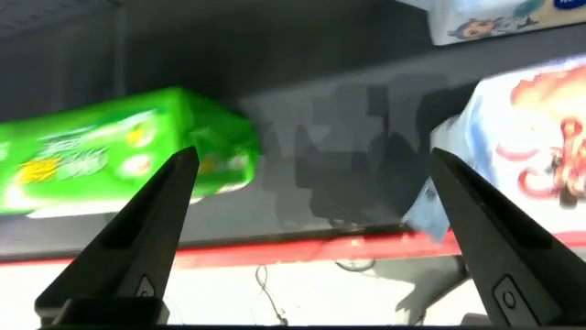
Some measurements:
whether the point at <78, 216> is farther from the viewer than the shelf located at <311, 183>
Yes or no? yes
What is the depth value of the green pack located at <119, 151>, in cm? 18.9
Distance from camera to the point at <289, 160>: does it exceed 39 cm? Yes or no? no
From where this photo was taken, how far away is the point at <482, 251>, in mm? 91
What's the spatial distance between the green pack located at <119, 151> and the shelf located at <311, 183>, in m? 0.143
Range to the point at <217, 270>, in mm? 282
